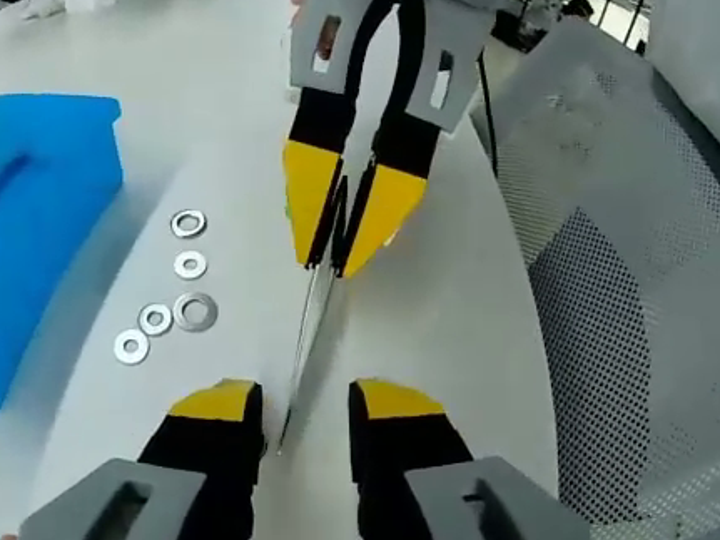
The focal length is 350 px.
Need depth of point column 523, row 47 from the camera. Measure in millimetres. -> Measured from the camera, point column 523, row 47 is 3581mm away.
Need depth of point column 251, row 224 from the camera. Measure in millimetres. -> Measured from the camera, point column 251, row 224 is 177mm away.
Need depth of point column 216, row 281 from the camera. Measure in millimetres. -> Measured from the camera, point column 216, row 281 is 153mm away.
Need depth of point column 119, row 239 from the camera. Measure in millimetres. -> Measured from the camera, point column 119, row 239 is 149mm away.
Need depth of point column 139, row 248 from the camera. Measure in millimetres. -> Measured from the camera, point column 139, row 248 is 150mm away.
